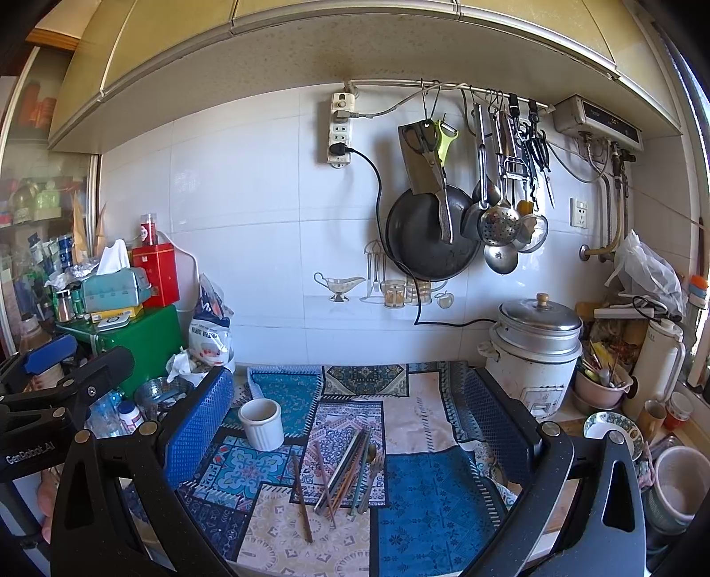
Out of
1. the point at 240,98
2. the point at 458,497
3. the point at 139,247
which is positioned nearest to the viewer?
the point at 458,497

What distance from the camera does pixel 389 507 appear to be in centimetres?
37.4

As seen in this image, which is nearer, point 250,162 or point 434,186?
point 434,186

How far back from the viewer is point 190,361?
707 millimetres

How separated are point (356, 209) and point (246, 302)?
1.341 feet

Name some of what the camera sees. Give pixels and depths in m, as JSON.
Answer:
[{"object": "spoon", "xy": [372, 455], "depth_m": 0.509}, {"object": "white ribbed ceramic cup", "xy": [261, 423], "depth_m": 0.486}, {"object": "rice cooker", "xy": [532, 350], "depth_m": 0.480}]

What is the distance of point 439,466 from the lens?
46.2 centimetres

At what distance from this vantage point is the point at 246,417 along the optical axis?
51.9 centimetres

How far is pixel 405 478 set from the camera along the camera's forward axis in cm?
43.9

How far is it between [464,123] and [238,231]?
0.686 meters

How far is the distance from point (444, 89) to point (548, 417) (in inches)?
33.19

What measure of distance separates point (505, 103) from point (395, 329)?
696 millimetres

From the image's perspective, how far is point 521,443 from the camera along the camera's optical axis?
6.2 cm

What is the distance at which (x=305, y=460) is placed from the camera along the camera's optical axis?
49.6 cm

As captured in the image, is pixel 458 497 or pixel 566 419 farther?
pixel 566 419

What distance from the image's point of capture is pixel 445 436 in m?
0.539

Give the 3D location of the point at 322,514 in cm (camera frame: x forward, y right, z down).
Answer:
(36.2, -4.3, 38.6)

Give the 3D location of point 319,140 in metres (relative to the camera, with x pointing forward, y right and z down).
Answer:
(0.630, -0.072, -0.397)
